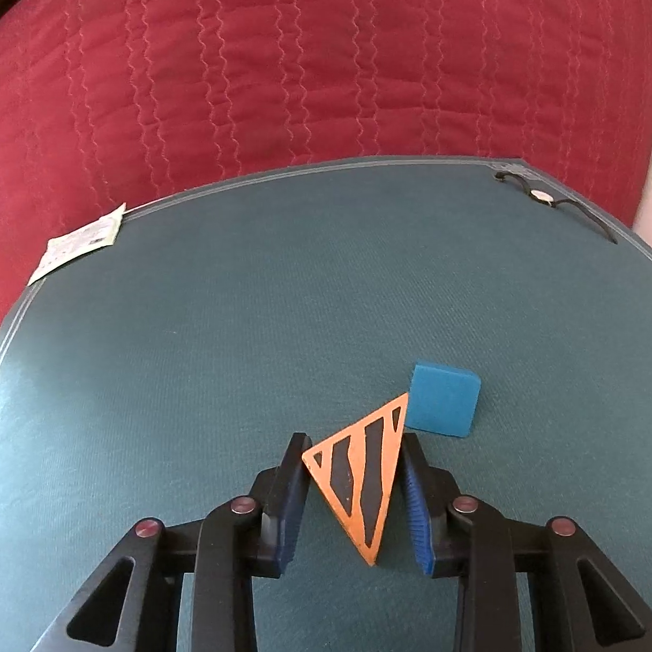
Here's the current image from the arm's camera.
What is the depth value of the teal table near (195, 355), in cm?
Looking through the camera, the teal table near (195, 355) is about 17.5 cm away.
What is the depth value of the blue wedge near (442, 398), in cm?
Looking through the camera, the blue wedge near (442, 398) is about 13.9 cm away.
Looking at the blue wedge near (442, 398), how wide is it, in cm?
The blue wedge near (442, 398) measures 3.0 cm across.
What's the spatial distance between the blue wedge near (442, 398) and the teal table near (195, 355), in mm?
Measured in 3D, the distance from the blue wedge near (442, 398) to the teal table near (195, 355) is 136 mm.
